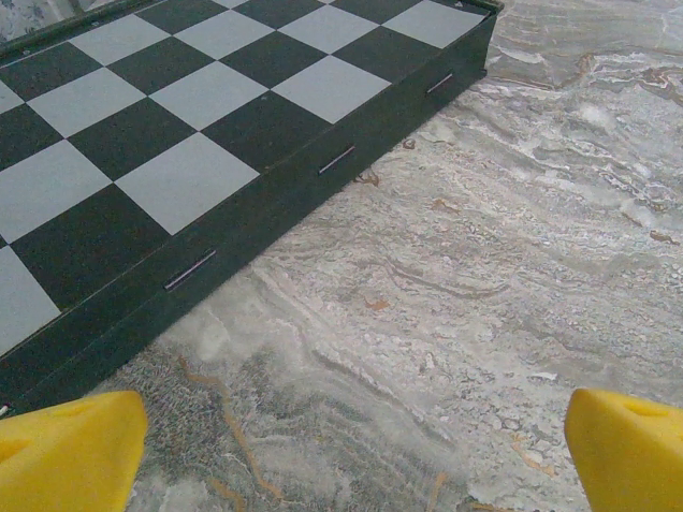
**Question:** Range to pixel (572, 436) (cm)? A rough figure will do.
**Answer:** 9 cm

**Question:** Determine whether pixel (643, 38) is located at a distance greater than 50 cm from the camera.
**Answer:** no

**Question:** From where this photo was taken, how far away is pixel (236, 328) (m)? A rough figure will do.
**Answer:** 0.17 m

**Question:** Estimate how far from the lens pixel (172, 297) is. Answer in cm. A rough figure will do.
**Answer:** 16 cm

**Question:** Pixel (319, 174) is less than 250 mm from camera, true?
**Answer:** yes

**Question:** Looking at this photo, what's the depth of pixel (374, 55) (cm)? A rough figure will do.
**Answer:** 21 cm

